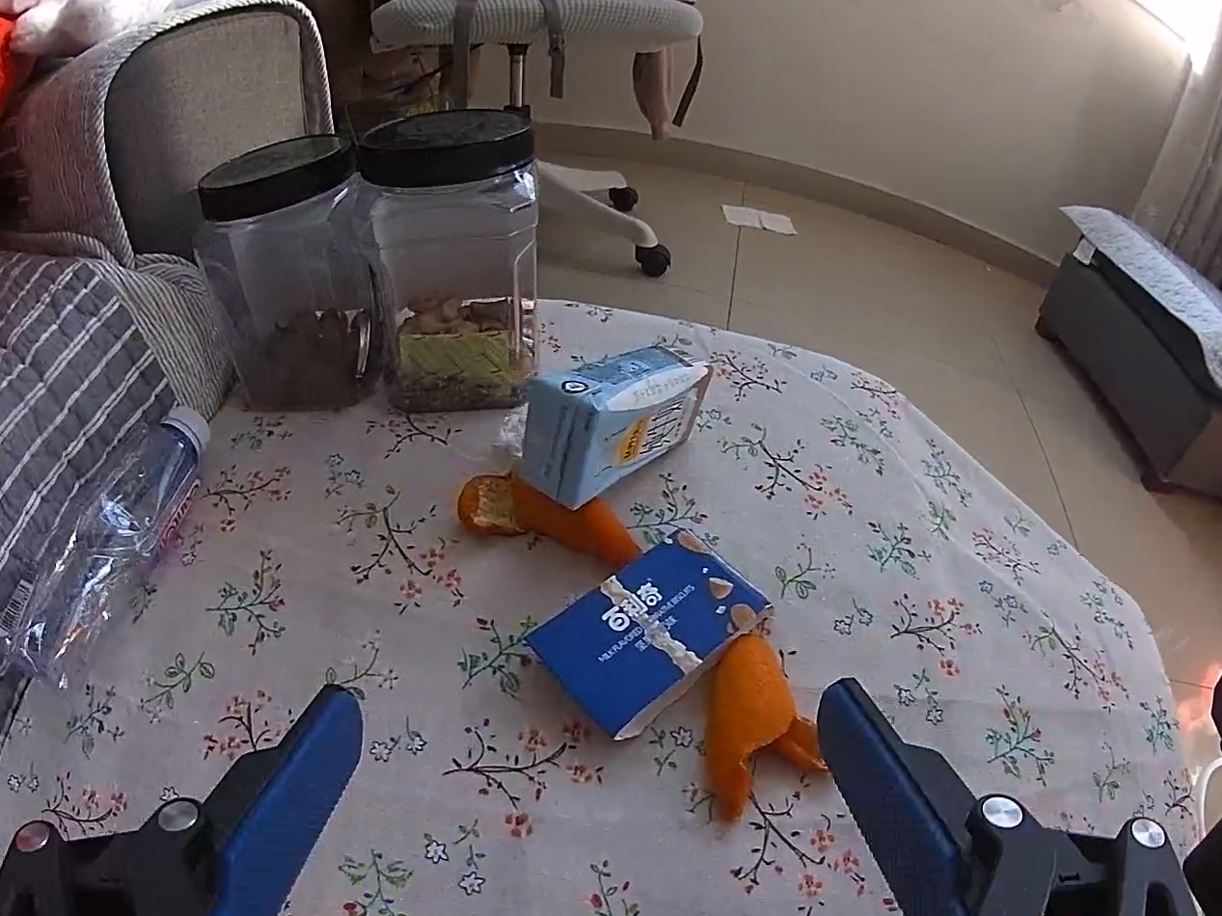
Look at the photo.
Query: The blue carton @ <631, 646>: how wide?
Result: 56 mm
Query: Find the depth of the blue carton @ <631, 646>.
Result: 238 mm
